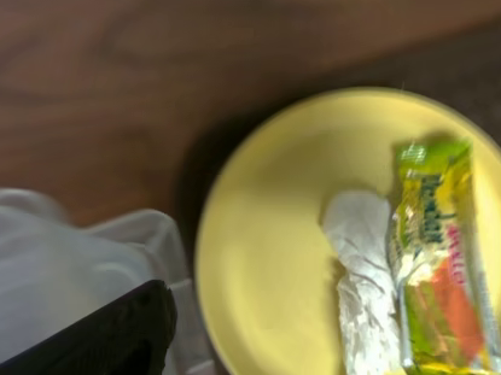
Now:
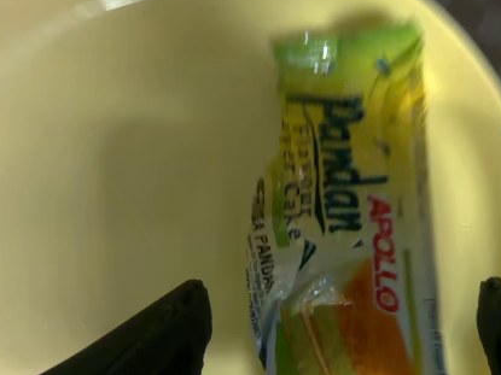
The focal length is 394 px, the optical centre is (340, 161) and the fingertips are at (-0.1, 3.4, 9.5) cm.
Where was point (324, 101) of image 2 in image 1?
[421, 177]
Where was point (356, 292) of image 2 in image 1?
[441, 274]
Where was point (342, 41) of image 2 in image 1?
[429, 147]
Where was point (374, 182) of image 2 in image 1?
[449, 217]
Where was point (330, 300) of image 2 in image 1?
[427, 278]
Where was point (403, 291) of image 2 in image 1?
[467, 273]
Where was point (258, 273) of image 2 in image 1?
[395, 260]
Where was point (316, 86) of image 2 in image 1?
[417, 169]
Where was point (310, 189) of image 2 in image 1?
[416, 220]
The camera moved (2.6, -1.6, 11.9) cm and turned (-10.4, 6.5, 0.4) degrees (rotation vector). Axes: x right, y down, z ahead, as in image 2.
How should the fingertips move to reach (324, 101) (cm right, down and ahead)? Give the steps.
Same point in image 1: (421, 177)
Lens distortion: small
With the camera's turn undone = (421, 177) rotated by (10.4, -6.5, -0.4) degrees = (376, 105)
Disparity in x = 376 - 324 = 52 px
Pixels from centre = 376 - 340 = 36 px
Depth = (focal length × move right - pixels from centre × move ahead) / disparity = (394 × 2.6 - 36 × 11.9) / 52 = (1024.4 - 428.4) / 52 = 596 / 52 = 11.5 cm
Right of the camera = (x - centre x) × depth / focal length = (324 - 340) × 11.5 / 394 = -0.5 cm
Down from the camera = (y - centre y) × depth / focal length = (101 - 161) × 11.5 / 394 = -1.8 cm
Offset = (right, down, depth) - fingertips = (-0.5, -1.8, 11.5) - (-0.1, 3.4, 9.5) = (-0.4, -5.2, 2.0) cm
Between the fingers? no
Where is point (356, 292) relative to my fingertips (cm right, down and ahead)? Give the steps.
Same point in image 1: (441, 274)
Lens distortion: small
With the camera's turn undone = (441, 274) rotated by (10.4, -6.5, -0.4) degrees = (392, 197)
Disparity in y = 197 - 292 = -95 px
Pixels from centre = 197 - 161 = 36 px
Depth = (focal length × move down - pixels from centre × move ahead) / disparity = (394 × (-1.6) - 36 × 11.9) / (-95) = (-630.4 - 428.4) / (-95) = -1058.8 / (-95) = 11.1 cm
Right of the camera = (x - centre x) × depth / focal length = (356 - 340) × 11.1 / 394 = 0.5 cm
Down from the camera = (y - centre y) × depth / focal length = (292 - 161) × 11.1 / 394 = 3.7 cm
Offset = (right, down, depth) - fingertips = (0.5, 3.7, 11.1) - (-0.1, 3.4, 9.5) = (0.6, 0.3, 1.6) cm
Between the fingers? maybe
